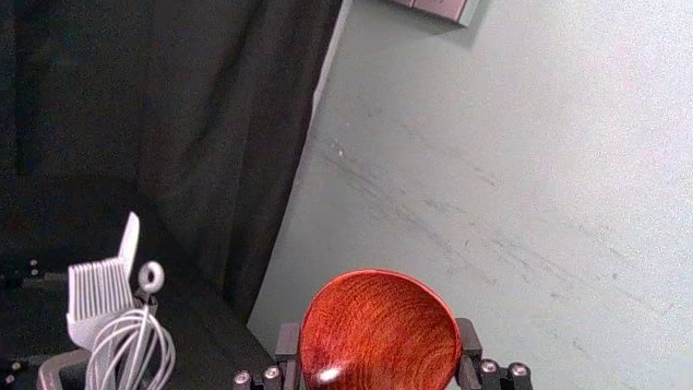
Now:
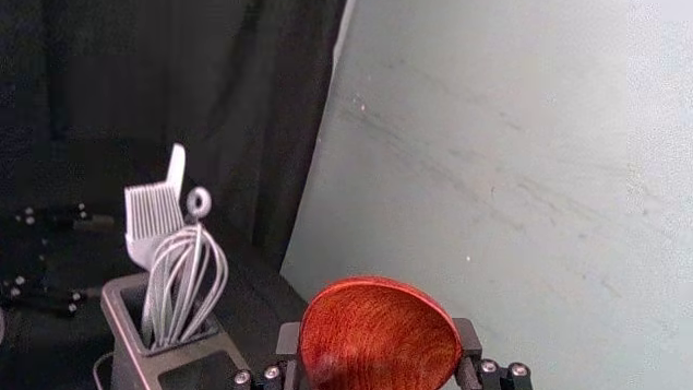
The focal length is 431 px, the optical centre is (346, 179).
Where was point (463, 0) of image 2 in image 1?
[440, 55]
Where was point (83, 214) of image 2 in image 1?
[34, 271]
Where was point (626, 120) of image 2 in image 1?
[596, 183]
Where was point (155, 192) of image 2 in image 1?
[102, 270]
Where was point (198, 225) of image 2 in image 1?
[145, 307]
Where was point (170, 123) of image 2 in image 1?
[144, 162]
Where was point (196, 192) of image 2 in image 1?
[149, 267]
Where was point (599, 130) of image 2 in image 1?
[570, 191]
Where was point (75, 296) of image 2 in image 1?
[15, 366]
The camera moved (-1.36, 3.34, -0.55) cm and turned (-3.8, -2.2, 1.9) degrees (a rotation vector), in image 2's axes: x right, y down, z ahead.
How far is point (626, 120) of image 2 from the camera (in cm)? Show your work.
Same point in image 1: (596, 183)
Lens distortion: small
With the camera's turn undone = (596, 183) rotated by (3.8, 2.2, -1.9) degrees = (619, 145)
Parallax in y = 145 − 120 = 25 px
Pixels from centre = 145 − 179 = -34 px
Depth = (focal length × move down − pixels from centre × move ahead) ÷ parallax = (431 × 3.34 − (-34) × (-0.55)) ÷ 25 = (1439.54 − 18.7) ÷ 25 = 1420.84 ÷ 25 = 56.8 cm
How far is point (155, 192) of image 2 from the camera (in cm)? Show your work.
Same point in image 1: (102, 270)
Lens distortion: small
With the camera's turn undone = (102, 270) rotated by (3.8, 2.2, -1.9) degrees = (129, 246)
Parallax in y = 246 − 192 = 54 px
Pixels from centre = 246 − 179 = 67 px
Depth = (focal length × move down − pixels from centre × move ahead) ÷ parallax = (431 × 3.34 − 67 × (-0.55)) ÷ 54 = (1439.54 − (-36.85)) ÷ 54 = 1476.39 ÷ 54 = 27.3 cm
